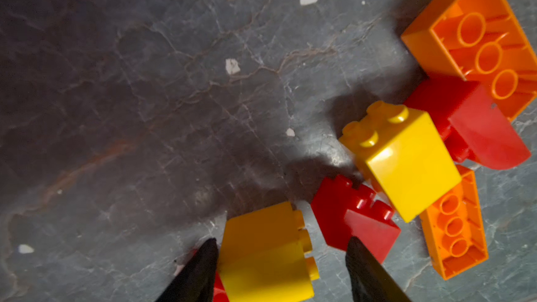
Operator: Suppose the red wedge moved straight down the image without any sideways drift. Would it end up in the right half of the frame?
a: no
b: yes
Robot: b
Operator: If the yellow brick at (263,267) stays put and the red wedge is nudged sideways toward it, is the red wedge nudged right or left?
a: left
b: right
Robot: a
